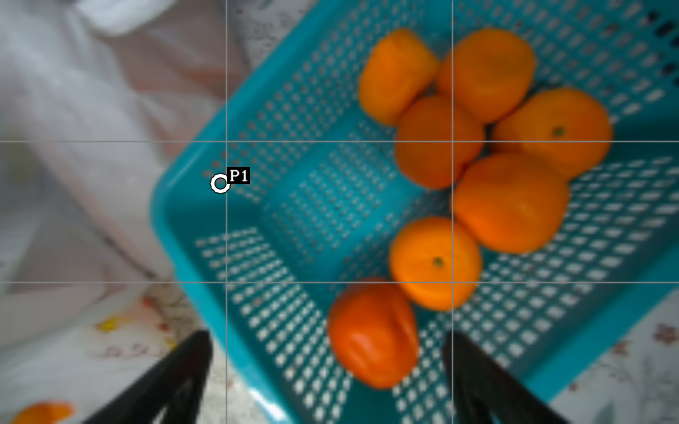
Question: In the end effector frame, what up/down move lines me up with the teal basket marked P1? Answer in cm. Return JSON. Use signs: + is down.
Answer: {"down_cm": -1.1}

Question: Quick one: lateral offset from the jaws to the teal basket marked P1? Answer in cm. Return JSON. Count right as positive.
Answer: {"right_cm": -9.8}

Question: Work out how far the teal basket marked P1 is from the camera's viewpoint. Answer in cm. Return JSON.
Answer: {"answer_cm": 21.2}

